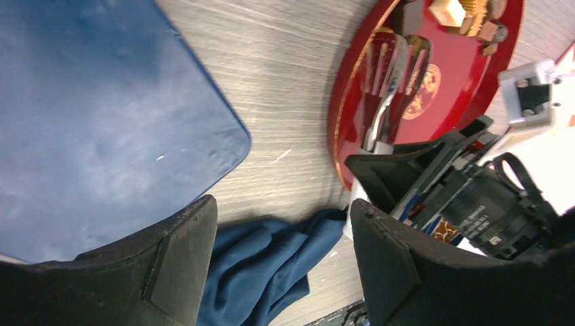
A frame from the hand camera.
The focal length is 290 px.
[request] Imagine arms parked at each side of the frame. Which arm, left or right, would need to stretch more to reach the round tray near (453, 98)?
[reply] left
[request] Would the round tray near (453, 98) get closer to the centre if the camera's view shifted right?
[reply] yes
